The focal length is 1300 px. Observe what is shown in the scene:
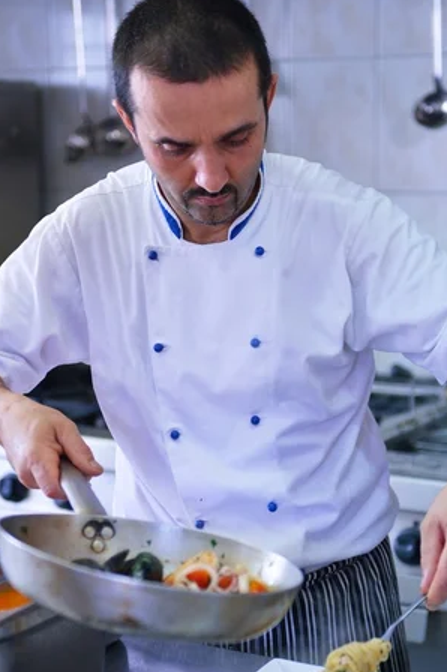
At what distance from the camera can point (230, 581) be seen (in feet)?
4.50

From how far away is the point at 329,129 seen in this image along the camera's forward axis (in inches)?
130

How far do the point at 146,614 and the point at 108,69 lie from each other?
2570mm

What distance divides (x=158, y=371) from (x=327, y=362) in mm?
261

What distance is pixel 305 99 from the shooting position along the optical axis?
3.32 metres

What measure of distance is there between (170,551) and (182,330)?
0.60m

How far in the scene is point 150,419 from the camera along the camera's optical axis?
6.69 ft

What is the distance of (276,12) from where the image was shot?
332cm

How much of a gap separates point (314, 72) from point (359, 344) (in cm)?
146

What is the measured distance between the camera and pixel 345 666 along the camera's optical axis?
4.92 feet

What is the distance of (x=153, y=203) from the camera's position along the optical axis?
206 cm

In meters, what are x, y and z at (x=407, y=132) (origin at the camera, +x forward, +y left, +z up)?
(3.21, -0.45, 0.50)

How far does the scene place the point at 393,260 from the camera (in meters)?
1.94

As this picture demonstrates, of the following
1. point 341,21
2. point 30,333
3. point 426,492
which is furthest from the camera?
point 341,21

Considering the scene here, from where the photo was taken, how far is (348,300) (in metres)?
1.97

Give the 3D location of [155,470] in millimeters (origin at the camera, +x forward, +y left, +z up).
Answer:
(2034, 107, -210)

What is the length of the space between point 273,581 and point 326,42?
2.14m

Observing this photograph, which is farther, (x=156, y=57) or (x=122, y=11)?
(x=122, y=11)

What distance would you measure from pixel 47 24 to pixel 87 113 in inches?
10.8

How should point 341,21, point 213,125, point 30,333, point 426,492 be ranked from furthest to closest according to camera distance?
point 341,21
point 426,492
point 30,333
point 213,125

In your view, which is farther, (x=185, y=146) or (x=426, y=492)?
(x=426, y=492)

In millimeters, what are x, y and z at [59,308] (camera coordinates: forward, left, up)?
(2074, 260, 44)

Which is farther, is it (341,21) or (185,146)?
(341,21)
